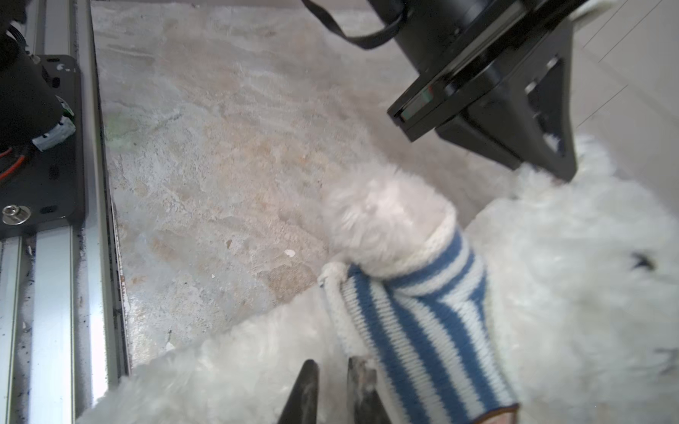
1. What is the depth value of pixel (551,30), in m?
0.132 m.
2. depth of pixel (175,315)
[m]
0.185 m.
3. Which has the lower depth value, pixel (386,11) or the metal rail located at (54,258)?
Pixel (386,11).
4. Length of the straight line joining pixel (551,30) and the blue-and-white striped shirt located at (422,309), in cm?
13.7 cm.
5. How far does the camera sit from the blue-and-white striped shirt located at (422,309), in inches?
4.0 in.
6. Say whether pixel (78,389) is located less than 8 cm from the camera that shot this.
No.
